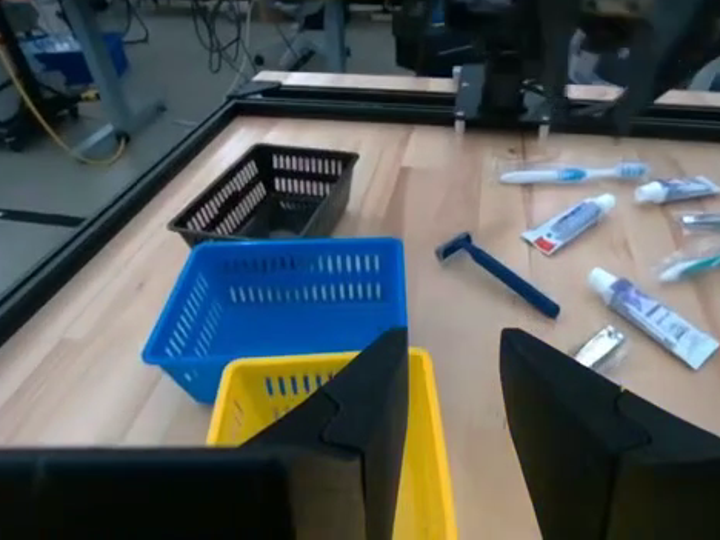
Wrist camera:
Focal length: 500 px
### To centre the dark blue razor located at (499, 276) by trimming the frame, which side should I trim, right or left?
Left

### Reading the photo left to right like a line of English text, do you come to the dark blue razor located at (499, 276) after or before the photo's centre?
After

